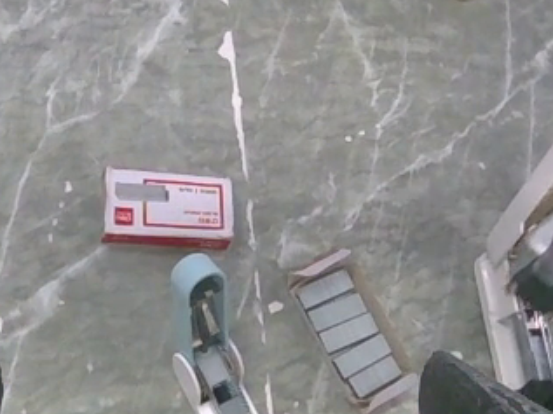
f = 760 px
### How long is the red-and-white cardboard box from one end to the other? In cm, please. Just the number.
6.7

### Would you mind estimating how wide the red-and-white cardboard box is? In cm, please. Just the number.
3.9

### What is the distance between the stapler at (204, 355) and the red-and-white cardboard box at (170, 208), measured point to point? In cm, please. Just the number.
8.1

